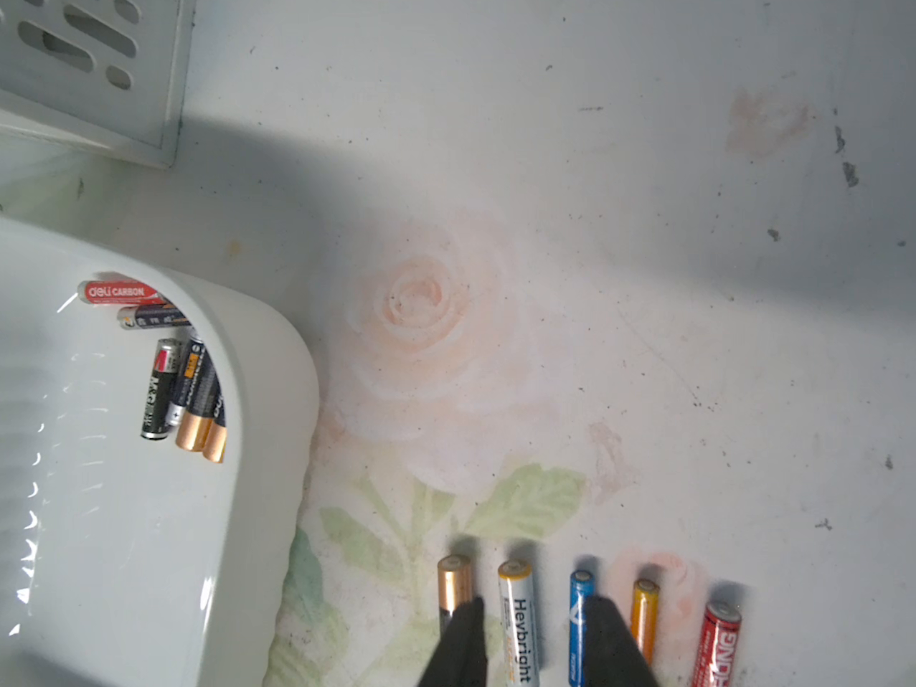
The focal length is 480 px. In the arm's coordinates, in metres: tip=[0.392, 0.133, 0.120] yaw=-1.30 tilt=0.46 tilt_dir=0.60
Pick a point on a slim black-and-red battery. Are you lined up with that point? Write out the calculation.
Slim black-and-red battery: pixel (164, 362)
Going straight down, the gripper lands at: (562, 462)
Offset right in the image ≈ -0.177 m
Offset up in the image ≈ 0.037 m
Image right, in the arm's axes = (cos(yaw), sin(yaw)) = (cos(-1.30), sin(-1.30)) = (0.267, -0.964)
Image up, in the arm's axes = (-sin(yaw), cos(yaw)) = (0.964, 0.267)
Move = offset right × image right + offset up × image up = -0.177 × (0.267, -0.964) + 0.037 × (0.964, 0.267) = (-0.012, 0.181) m
Target = tip + move = (0.392, 0.133) + (-0.012, 0.181) = (0.380, 0.314) m
Distance to move = √((-0.012)² + 0.181²) = 0.181 m
Lined up (within 0.02 m)? 0.181 ≥ 0.02, so no
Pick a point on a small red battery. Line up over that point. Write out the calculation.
Small red battery: pixel (719, 640)
Going straight down, the gripper lands at: (562, 462)
Offset right in the image ≈ 0.061 m
Offset up in the image ≈ -0.057 m
Image right, in the arm's axes = (cos(yaw), sin(yaw)) = (cos(-1.30), sin(-1.30)) = (0.267, -0.964)
Image up, in the arm's axes = (-sin(yaw), cos(yaw)) = (0.964, 0.267)
Move = offset right × image right + offset up × image up = 0.061 × (0.267, -0.964) + (-0.057) × (0.964, 0.267) = (-0.039, -0.074) m
Target = tip + move = (0.392, 0.133) + (-0.039, -0.074) = (0.353, 0.059) m
Distance to move = √((-0.039)² + (-0.074)²) = 0.084 m
Lined up before the move (within 0.02 m)? 0.084 ≥ 0.02, so no
